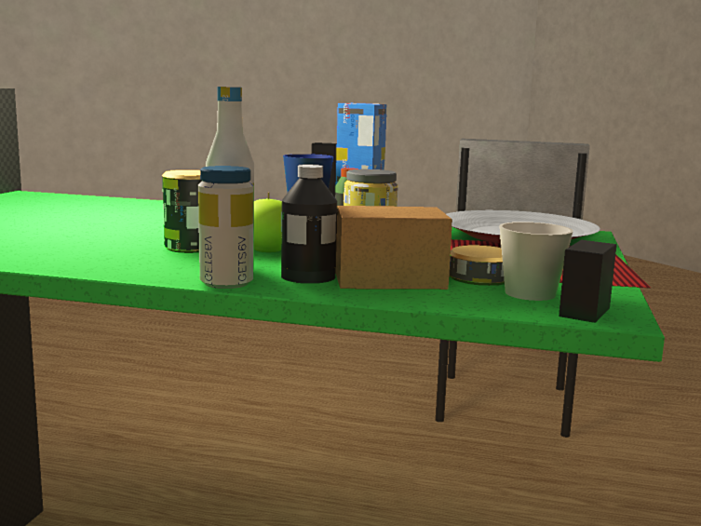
Camera-to-point at [565, 302] range in m? A rough figure will do. Number only.
Answer:
0.81
Camera-to-box at [587, 280] range in m? A rough figure will do. Number only.
Answer:
0.80
Camera-to-cup at [533, 258] range in m? A rough figure will do. Number only.
Answer:
0.86
Camera-to-can at [181, 210] range in m? A rough figure will do. Number only.
Answer:
1.06
